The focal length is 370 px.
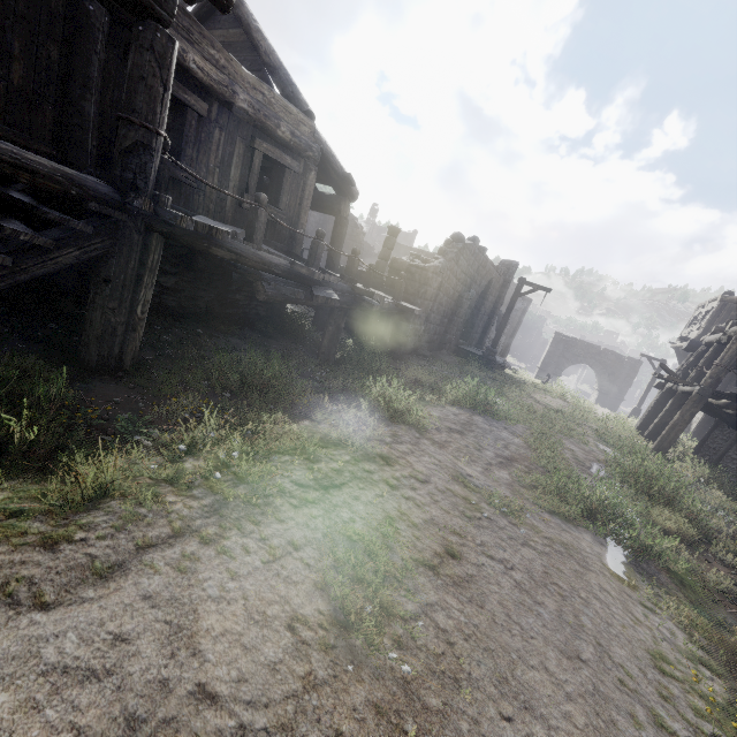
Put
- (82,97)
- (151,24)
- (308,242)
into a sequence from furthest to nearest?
1. (308,242)
2. (82,97)
3. (151,24)

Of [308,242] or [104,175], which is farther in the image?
[308,242]

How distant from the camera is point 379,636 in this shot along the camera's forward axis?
2.20 metres

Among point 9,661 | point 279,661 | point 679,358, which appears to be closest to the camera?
point 9,661

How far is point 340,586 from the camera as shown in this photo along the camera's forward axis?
8.36 feet

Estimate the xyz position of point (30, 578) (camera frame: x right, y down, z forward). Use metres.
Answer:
(-1.71, 1.06, 1.86)

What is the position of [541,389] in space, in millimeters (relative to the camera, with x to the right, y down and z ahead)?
(8554, 1051, 18188)

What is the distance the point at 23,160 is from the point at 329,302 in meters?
4.23

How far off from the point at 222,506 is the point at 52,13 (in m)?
6.66

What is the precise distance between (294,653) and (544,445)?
22.3 feet

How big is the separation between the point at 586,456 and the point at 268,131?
984 cm

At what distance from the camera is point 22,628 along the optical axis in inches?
65.4

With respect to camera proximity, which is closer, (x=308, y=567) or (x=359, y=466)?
(x=308, y=567)

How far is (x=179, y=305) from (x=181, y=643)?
696 centimetres

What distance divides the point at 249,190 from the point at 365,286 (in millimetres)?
4175

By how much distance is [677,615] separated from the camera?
363cm

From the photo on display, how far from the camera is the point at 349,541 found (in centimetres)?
301

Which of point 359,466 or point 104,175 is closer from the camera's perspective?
point 359,466

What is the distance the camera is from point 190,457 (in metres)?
3.44

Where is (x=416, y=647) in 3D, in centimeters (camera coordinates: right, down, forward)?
(30, 176, 232)

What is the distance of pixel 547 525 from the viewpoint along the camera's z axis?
14.5ft

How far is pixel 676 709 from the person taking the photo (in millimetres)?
2588

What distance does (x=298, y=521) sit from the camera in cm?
304
